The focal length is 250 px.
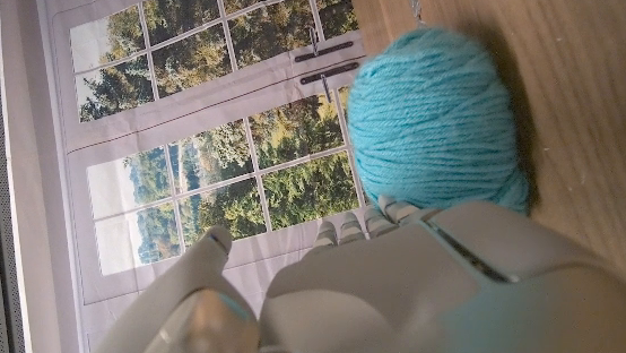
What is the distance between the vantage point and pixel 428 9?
0.769ft

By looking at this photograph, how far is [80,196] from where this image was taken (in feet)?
1.873

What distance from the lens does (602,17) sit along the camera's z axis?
10.5 cm

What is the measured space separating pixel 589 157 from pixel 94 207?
0.781 m

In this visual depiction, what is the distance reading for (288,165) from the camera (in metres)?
0.531

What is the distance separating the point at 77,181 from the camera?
0.574m

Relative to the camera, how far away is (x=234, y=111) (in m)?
0.549

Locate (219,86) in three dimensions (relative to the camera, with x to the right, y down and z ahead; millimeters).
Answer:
(-210, -186, 557)

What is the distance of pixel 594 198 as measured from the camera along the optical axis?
4.98 inches

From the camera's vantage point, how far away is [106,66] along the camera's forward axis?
59.6 centimetres

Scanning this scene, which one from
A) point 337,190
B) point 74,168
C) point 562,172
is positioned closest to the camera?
point 562,172

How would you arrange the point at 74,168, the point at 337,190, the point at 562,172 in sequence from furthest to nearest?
the point at 74,168, the point at 337,190, the point at 562,172

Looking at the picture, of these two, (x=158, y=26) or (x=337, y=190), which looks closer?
(x=337, y=190)

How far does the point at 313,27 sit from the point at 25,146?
0.755m

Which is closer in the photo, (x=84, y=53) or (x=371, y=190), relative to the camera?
(x=371, y=190)

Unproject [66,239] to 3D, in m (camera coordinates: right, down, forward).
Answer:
(-0.584, 0.136, 0.573)

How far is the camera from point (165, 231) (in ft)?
1.796

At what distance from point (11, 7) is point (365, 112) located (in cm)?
102.5

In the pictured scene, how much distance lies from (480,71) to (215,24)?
59.3cm

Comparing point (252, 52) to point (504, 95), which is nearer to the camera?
point (504, 95)

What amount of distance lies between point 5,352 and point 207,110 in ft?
4.407

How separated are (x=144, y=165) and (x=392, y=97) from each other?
601 millimetres

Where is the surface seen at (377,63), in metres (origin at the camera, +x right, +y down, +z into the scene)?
(0.041, -0.067, 0.164)
